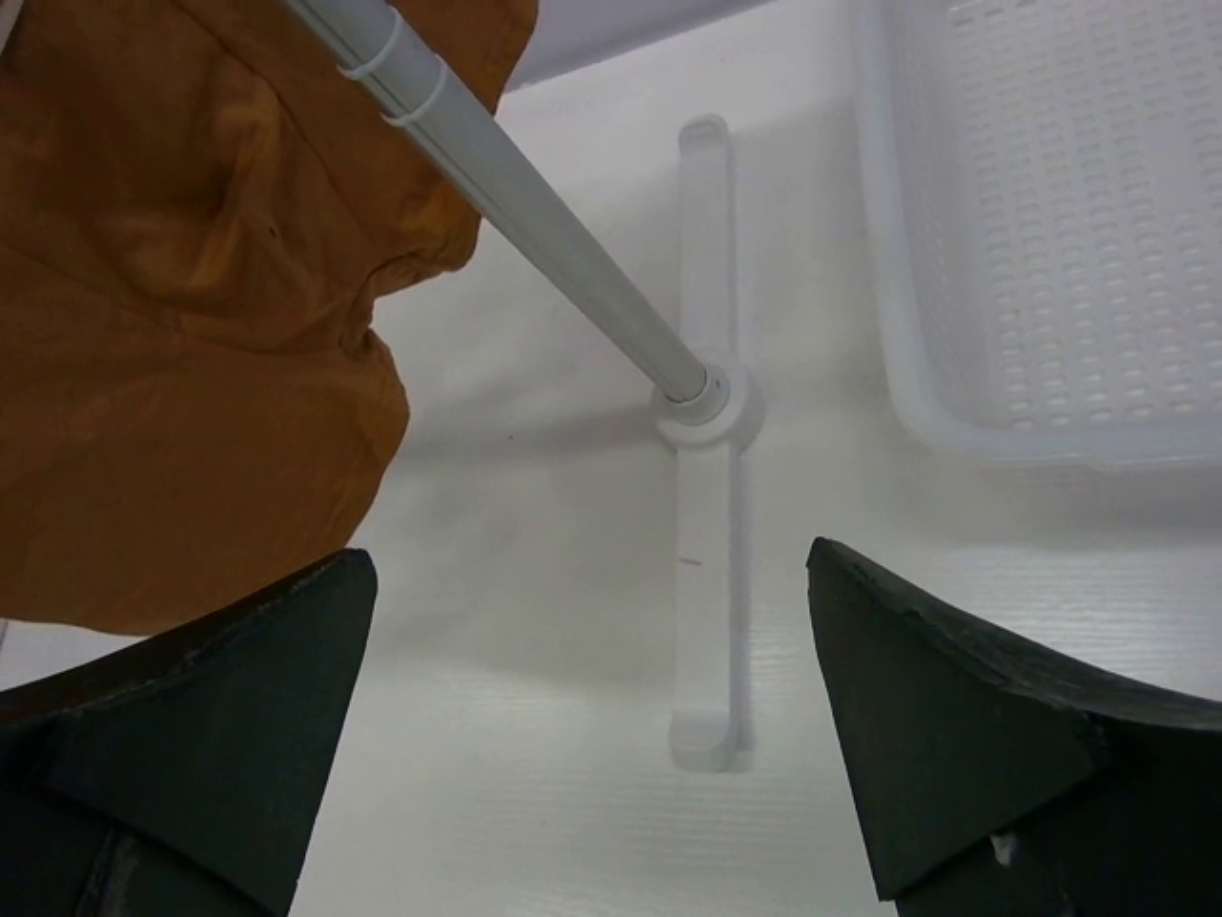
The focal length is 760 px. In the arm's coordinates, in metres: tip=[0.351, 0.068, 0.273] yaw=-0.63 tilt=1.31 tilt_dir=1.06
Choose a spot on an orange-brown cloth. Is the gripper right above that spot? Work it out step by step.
Orange-brown cloth: at (191, 306)
Spot straight below the gripper: (817, 691)
Error right in the image ≈ -0.143 m
Error up in the image ≈ 0.103 m
Image right, in the arm's axes = (cos(yaw), sin(yaw)) = (cos(-0.63), sin(-0.63)) = (0.808, -0.589)
Image up, in the arm's axes = (-sin(yaw), cos(yaw)) = (0.589, 0.808)
Move = error right · image right + error up · image up = -0.143 · (0.808, -0.589) + 0.103 · (0.589, 0.808) = (-0.055, 0.167) m
Goal = tip + move = (0.351, 0.068) + (-0.055, 0.167) = (0.296, 0.235) m
Length of the move = √((-0.055)² + 0.167²) = 0.176 m
Lined up (within 0.02 m)? 0.176 ≥ 0.02, so no
